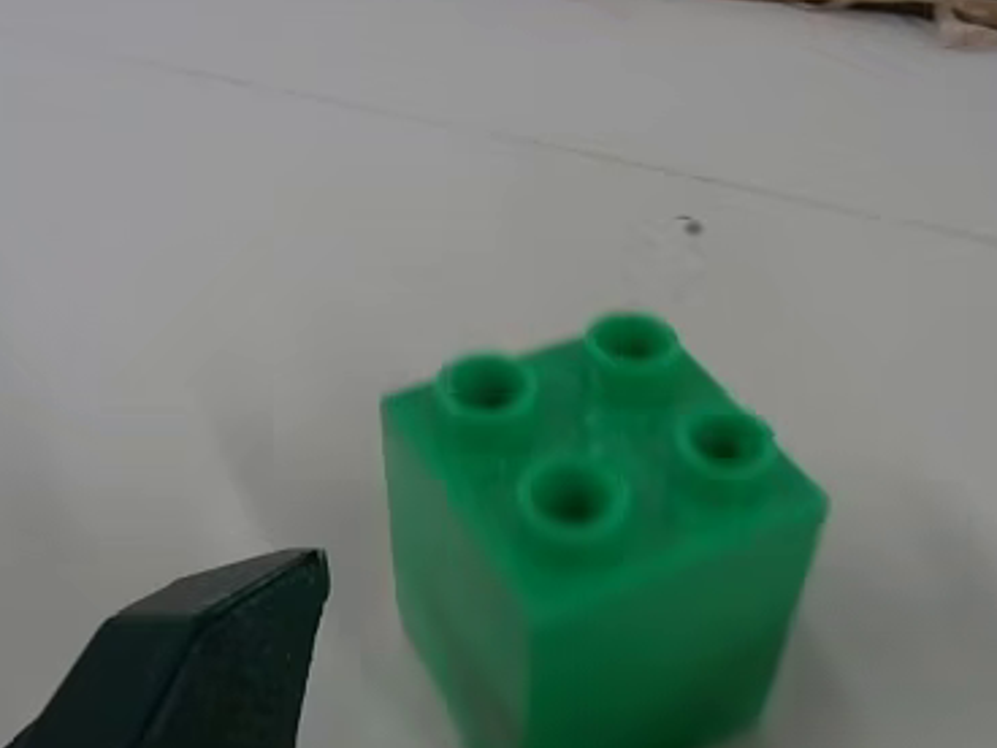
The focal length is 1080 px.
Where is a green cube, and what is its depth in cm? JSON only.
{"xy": [600, 565], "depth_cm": 9.3}
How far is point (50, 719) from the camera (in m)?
0.066
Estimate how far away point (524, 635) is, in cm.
9.1
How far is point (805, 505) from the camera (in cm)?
10.1
